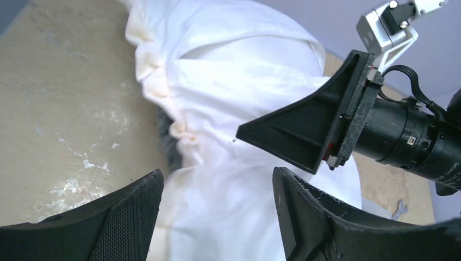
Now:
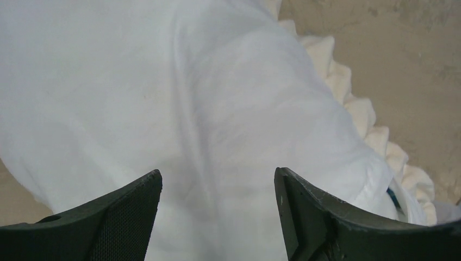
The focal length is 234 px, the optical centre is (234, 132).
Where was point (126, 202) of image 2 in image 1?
on the gripper
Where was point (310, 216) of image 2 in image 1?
on the gripper
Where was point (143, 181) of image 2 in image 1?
on the gripper
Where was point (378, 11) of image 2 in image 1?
hidden
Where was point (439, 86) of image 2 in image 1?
hidden
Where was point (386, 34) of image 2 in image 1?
hidden
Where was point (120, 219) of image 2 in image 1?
on the gripper
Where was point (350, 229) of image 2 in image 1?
on the gripper
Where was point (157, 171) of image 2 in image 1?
on the gripper
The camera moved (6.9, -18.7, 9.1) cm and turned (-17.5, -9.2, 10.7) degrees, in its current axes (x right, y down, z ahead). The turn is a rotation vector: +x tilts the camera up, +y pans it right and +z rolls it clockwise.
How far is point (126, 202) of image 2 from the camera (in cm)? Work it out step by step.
Same point in image 1: it moves with the camera, so can't triangulate
Depth by eye ≈ 9.2 cm
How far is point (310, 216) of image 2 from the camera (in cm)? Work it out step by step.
Same point in image 1: it moves with the camera, so can't triangulate
Depth by eye ≈ 8.5 cm
